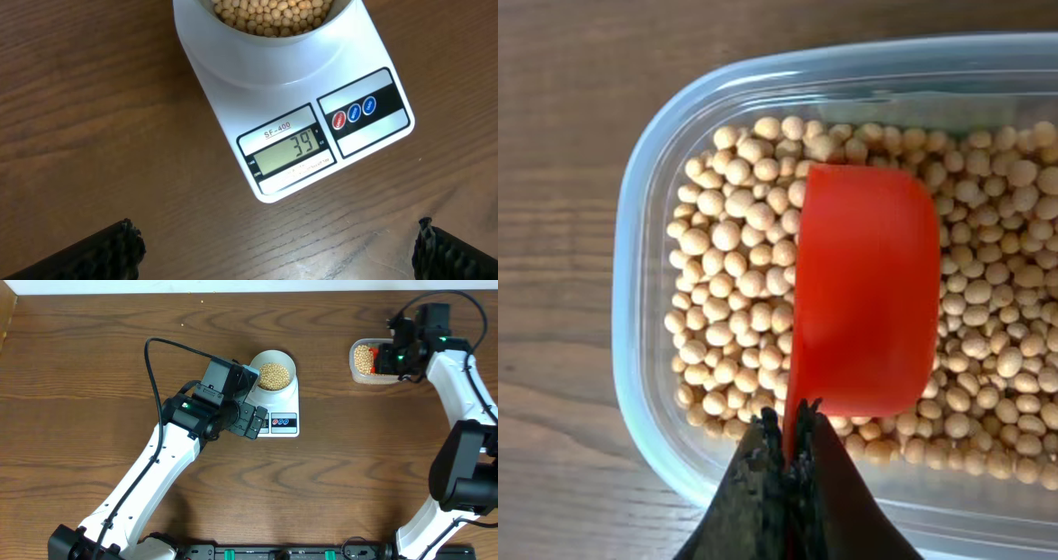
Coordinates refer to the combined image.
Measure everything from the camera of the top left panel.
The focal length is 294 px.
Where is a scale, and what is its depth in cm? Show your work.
Pixel: (260, 94)
Endpoints: (208, 98), (370, 20)
Size in the image = sqrt((370 - 208)^2 + (98 - 20)^2) = 180 px
Actual size ≈ 15.0 cm
Distance = focal length * actual size / size in the image = 294 * 15.0 / 180 = 24.5 cm
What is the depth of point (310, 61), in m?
0.227
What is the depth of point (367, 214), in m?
0.261
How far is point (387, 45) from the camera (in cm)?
26.9
